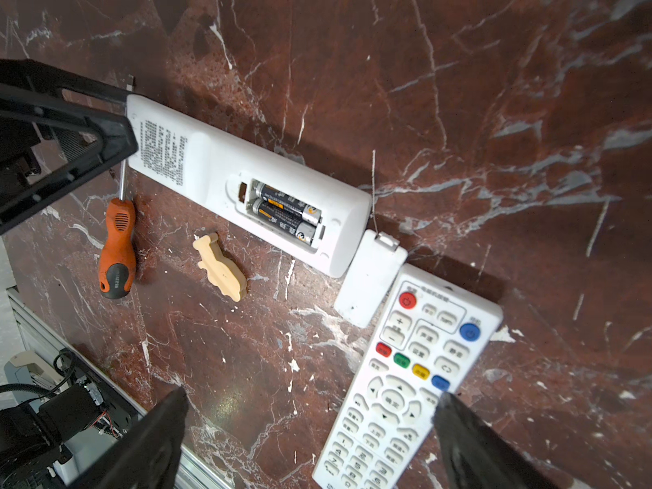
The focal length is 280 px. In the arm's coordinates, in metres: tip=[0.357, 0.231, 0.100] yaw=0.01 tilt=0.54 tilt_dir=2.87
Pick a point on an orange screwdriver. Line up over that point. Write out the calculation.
Orange screwdriver: pixel (117, 258)
Where the gripper would land: (373, 297)
Gap right in the image ≈ -0.244 m
Gap up in the image ≈ -0.016 m (as if seen from straight overhead; perspective puts the point's pixel above the landing spot)
Image right, in the arm's axes = (cos(yaw), sin(yaw)) = (cos(0.01), sin(0.01)) = (1.000, 0.010)
Image up, in the arm's axes = (-sin(yaw), cos(yaw)) = (-0.010, 1.000)
Move = gap right · image right + gap up · image up = -0.244 · (1.000, 0.010) + (-0.016) · (-0.010, 1.000) = (-0.244, -0.018) m
Target = tip + move = (0.357, 0.231) + (-0.244, -0.018) = (0.113, 0.213) m
Length of the move = √((-0.244)² + (-0.018)²) = 0.245 m
Lined up already (within 0.02 m)? 0.245 ≥ 0.02, so no
